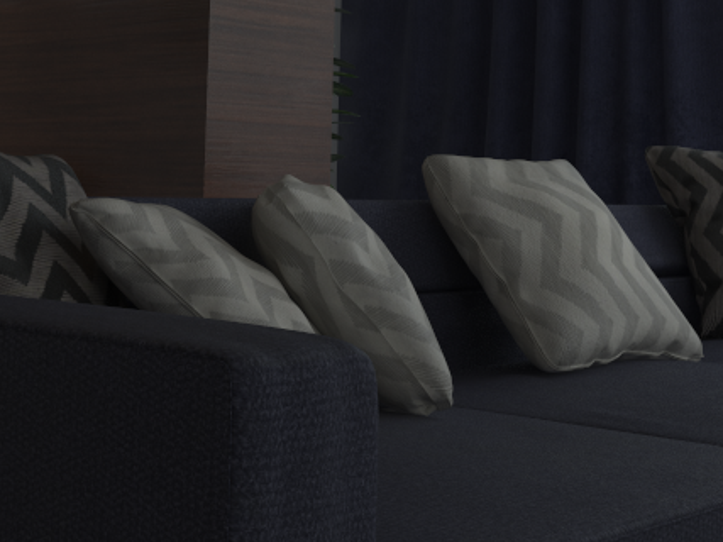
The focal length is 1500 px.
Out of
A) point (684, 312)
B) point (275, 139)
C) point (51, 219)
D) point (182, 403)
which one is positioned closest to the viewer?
point (182, 403)

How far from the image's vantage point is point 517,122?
5053 millimetres

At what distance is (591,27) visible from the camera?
4771mm

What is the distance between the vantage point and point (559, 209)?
276 cm

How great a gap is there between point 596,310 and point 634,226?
78 cm

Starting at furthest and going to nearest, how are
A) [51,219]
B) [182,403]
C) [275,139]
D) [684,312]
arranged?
[275,139] > [684,312] > [51,219] > [182,403]

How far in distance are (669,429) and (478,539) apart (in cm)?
76

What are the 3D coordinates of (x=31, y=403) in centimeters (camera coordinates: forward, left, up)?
(141, 30, -12)

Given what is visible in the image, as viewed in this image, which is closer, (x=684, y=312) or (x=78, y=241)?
(x=78, y=241)

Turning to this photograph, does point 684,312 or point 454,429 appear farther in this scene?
point 684,312

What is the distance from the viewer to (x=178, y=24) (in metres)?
3.71

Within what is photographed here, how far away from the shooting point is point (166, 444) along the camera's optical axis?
1.29 m

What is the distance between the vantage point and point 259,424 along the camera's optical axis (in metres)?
1.25

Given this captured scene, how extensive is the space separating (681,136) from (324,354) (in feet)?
11.4

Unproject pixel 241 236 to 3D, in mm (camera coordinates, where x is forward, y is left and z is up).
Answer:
(2430, 193, 57)

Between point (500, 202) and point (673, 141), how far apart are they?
6.70 ft

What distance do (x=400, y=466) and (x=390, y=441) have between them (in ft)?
0.49

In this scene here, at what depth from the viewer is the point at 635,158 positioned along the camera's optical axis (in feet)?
15.5

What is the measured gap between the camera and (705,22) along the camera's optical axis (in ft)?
15.0

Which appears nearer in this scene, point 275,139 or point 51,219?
point 51,219

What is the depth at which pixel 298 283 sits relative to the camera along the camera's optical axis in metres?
2.12

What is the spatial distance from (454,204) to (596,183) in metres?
2.19

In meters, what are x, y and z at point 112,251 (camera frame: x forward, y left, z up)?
(1.88, 0.31, 0.03)
